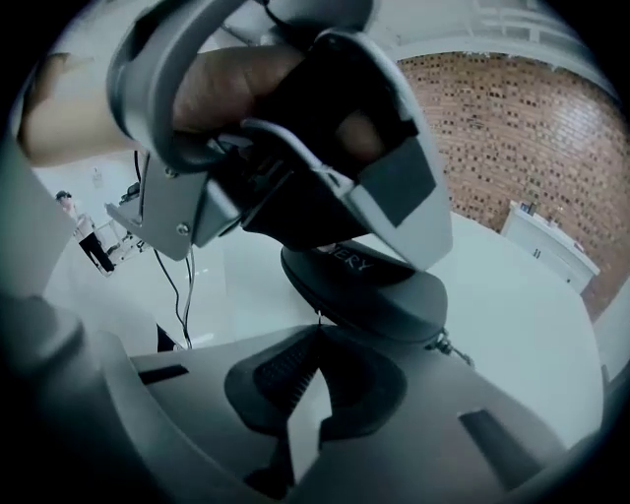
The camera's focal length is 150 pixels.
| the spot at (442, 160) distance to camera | 126 centimetres. |
